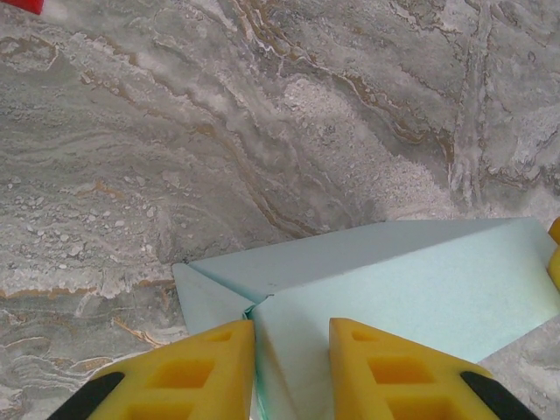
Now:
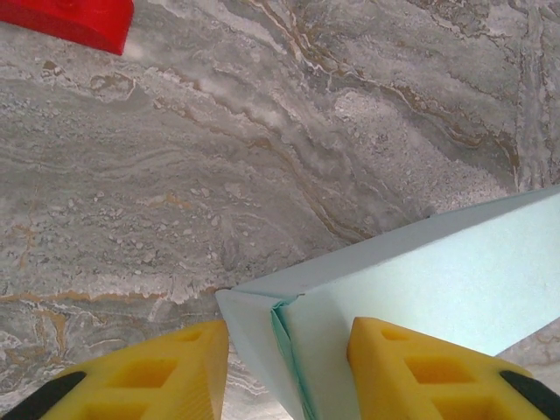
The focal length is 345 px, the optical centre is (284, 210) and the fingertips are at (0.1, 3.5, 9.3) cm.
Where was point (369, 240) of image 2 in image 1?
[316, 237]
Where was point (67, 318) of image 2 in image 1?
out of view
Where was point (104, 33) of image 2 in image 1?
out of view
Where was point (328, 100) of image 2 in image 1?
[278, 86]
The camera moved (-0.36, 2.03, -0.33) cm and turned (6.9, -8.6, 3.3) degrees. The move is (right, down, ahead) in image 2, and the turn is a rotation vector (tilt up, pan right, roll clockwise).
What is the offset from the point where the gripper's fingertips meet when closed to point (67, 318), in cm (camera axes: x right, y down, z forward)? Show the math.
Same point in image 1: out of view, so can't triangulate
Depth by eye ≈ 16.0 cm
Right of the camera ≈ -10.2 cm
Down from the camera ≈ 5.1 cm
Offset = (right, down, depth) - fingertips = (-10.2, 5.1, 16.0) - (0.1, 3.5, 9.3) = (-10.3, 1.6, 6.7) cm
If I closed now, would that point be between the fingertips? no
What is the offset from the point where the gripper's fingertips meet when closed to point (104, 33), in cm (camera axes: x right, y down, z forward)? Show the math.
Same point in image 1: out of view, so can't triangulate
Depth by eye ≈ 17.2 cm
Right of the camera ≈ -9.1 cm
Down from the camera ≈ -9.0 cm
Offset = (right, down, depth) - fingertips = (-9.1, -9.0, 17.2) - (0.1, 3.5, 9.3) = (-9.2, -12.5, 7.9) cm
If I closed now, would that point be between the fingertips? no
